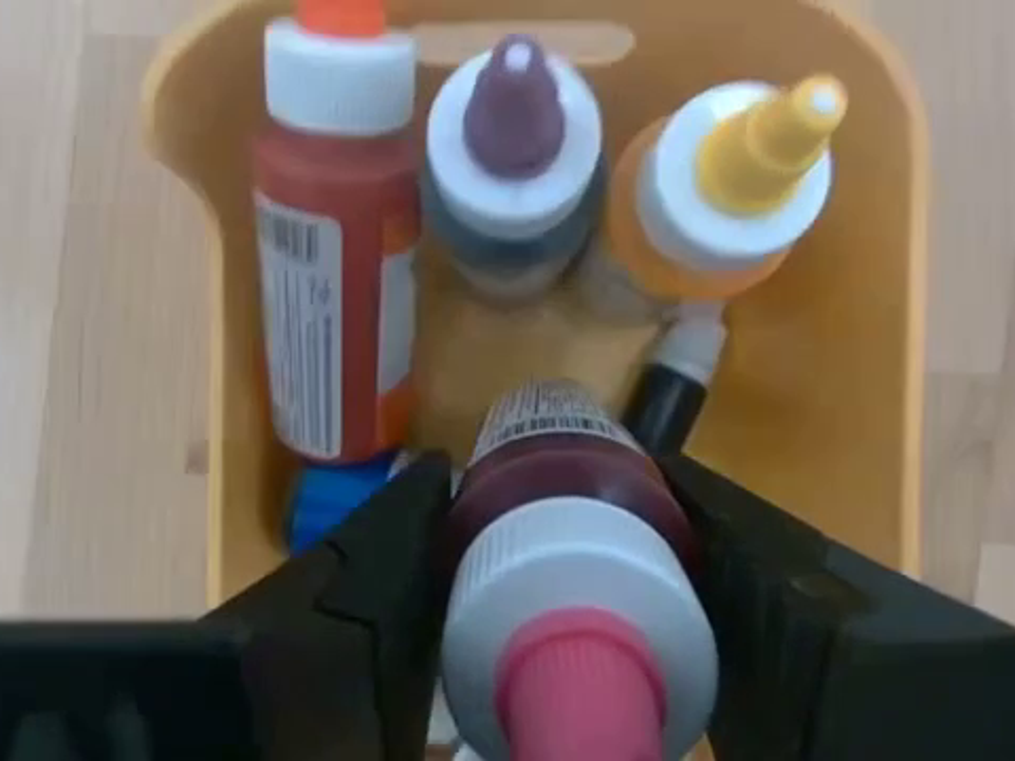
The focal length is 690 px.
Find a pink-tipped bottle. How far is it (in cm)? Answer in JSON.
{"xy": [576, 630], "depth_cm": 6.5}
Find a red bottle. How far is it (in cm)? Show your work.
Position in the image: (337, 151)
Edges: (259, 231), (417, 231)
Size in the image = 417 − 259 = 158 px
Actual size ≈ 3.2 cm
Depth = focal length × actual size / size in the image = 690 × 3.2 / 158 = 14.0 cm
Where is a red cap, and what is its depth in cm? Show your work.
Position in the image: (582, 683)
Edges: (497, 684), (660, 684)
Size in the image = 660 − 497 = 163 px
Actual size ≈ 1.5 cm
Depth = focal length × actual size / size in the image = 690 × 1.5 / 163 = 6.3 cm
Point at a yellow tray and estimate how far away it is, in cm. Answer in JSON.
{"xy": [806, 430], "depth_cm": 15.8}
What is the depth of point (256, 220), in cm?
15.5
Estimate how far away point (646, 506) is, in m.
0.082
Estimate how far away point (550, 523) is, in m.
0.074
